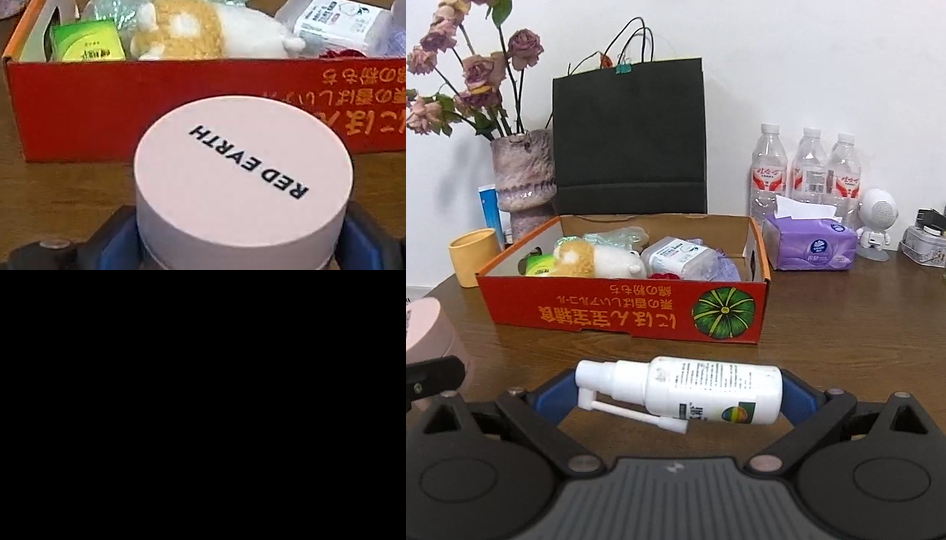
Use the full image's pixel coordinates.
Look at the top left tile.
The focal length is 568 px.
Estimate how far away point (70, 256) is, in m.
0.105
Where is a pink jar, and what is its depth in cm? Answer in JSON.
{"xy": [242, 212], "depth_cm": 12.2}
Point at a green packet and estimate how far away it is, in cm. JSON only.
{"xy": [87, 44], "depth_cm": 40.1}
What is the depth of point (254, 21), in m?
0.403
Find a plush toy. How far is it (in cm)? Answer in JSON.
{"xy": [200, 27], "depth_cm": 37.3}
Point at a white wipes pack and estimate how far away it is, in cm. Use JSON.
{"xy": [333, 19], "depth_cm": 43.8}
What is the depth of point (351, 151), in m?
0.359
